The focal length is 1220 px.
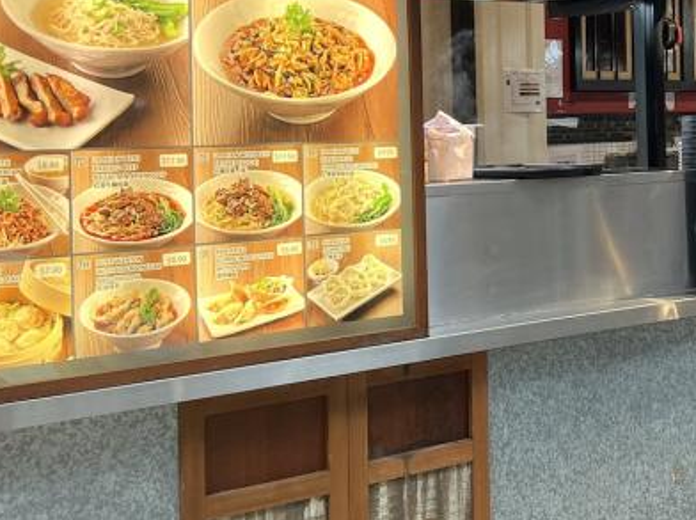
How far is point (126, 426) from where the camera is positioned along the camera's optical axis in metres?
3.45

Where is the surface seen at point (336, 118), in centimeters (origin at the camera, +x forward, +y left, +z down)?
(361, 3, -42)

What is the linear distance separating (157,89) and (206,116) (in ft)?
0.53

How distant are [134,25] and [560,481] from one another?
6.93ft

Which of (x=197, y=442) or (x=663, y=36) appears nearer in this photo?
(x=197, y=442)

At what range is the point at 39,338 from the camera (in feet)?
10.5

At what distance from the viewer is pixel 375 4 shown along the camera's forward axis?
3648 millimetres

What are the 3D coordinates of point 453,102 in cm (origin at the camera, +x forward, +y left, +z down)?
(849, -73, -110)

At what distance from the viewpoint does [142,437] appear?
11.4 ft

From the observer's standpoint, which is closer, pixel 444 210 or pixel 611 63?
pixel 444 210

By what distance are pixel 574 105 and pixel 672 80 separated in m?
1.14

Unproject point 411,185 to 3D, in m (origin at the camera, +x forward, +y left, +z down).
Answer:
(3.75, -0.19, -0.23)

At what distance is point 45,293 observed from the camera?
10.5ft

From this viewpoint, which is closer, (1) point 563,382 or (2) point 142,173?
(2) point 142,173

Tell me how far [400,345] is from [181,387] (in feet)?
2.28

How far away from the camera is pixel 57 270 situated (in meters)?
3.22

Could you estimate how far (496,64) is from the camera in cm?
829

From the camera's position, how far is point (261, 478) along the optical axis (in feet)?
12.1

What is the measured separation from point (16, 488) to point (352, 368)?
0.92 meters

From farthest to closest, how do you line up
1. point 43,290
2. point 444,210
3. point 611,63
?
point 611,63 → point 444,210 → point 43,290

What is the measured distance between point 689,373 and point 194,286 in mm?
2039

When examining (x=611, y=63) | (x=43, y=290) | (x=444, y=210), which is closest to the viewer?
(x=43, y=290)

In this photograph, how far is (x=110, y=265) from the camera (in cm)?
329
